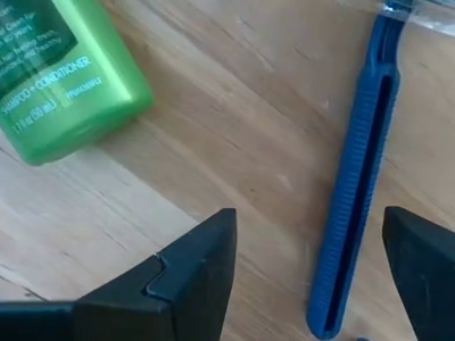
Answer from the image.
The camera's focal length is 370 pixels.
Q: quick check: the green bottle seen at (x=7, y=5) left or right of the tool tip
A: left
